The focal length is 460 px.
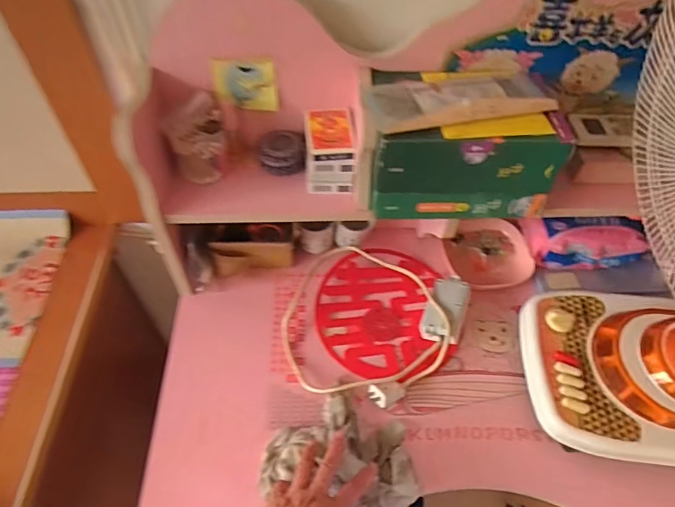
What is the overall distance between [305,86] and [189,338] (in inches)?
15.36

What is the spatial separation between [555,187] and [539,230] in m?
0.08

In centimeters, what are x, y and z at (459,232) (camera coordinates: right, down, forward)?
(21.6, -3.7, 81.4)

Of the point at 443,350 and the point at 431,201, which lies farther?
the point at 443,350

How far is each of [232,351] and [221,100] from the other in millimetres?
347

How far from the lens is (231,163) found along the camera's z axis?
629 mm

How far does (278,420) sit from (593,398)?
1.337 ft

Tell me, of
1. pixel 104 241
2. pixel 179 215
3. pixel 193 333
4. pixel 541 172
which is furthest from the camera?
pixel 104 241

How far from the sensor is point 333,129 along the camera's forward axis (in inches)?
23.38

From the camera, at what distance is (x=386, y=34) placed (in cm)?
54.7

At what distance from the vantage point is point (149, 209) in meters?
0.57

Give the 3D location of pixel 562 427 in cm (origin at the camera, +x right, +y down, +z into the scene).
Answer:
(27.8, 21.5, 57.1)

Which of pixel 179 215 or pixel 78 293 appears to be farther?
pixel 78 293

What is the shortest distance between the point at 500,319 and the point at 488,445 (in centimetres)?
19.6

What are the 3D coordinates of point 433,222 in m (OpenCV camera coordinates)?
(0.165, -0.052, 0.791)

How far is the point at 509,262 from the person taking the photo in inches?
30.50

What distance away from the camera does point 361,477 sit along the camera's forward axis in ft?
1.65

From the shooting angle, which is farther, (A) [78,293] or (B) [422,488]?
(A) [78,293]

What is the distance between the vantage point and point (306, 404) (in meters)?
0.62

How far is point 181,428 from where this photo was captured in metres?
0.60

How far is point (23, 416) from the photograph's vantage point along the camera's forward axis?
0.62m

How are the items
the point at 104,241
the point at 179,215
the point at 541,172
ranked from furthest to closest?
the point at 104,241 → the point at 179,215 → the point at 541,172

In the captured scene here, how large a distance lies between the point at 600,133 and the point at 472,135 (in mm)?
249
